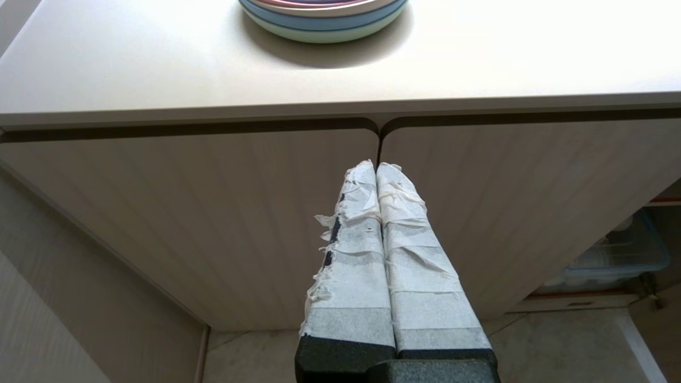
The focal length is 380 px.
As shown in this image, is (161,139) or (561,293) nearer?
(161,139)

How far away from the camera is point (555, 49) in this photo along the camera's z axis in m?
0.40

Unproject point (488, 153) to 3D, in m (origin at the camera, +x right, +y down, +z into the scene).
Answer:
(0.166, -0.043, 0.420)

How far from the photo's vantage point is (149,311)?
0.79 metres

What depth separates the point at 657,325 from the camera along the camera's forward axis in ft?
3.25

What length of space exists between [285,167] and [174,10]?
223mm

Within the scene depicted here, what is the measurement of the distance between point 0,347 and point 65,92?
340 millimetres

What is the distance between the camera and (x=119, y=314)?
68.7 cm

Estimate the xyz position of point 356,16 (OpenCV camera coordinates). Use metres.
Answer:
(0.015, -0.164, 0.353)

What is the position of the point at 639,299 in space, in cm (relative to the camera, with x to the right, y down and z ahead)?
(85.3, 30.8, 104.3)

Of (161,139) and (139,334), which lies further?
(139,334)

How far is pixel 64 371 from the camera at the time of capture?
552 millimetres

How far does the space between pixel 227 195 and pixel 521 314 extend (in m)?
1.04

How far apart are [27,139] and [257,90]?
0.793ft

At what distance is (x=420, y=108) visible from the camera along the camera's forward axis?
35.7 cm

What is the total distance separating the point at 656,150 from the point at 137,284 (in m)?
0.87

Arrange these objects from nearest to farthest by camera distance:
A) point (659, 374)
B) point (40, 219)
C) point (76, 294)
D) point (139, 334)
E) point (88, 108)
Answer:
point (88, 108) → point (40, 219) → point (76, 294) → point (139, 334) → point (659, 374)

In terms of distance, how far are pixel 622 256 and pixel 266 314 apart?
36.25 inches

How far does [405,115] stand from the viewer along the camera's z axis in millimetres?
373

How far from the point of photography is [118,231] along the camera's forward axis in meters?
0.54

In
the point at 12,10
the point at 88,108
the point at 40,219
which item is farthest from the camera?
the point at 40,219

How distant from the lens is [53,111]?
34.8 cm

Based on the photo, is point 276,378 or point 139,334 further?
point 276,378
